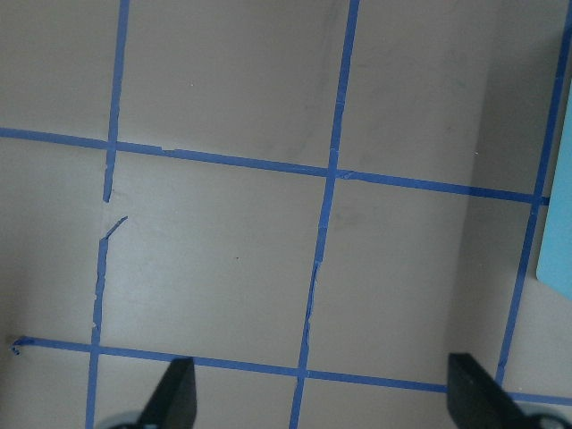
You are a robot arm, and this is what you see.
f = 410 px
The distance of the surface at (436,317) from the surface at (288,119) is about 29.0 centimetres.
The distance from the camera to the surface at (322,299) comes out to 48.4 centimetres.
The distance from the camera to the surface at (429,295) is 48.6 centimetres.
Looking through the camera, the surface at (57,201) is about 46.4 centimetres away.
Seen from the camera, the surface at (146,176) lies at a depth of 46.3 centimetres.
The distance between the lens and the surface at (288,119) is 45.8 centimetres.
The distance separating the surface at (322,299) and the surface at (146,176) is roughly 24.6 centimetres.
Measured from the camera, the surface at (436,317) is 49.0 centimetres away.
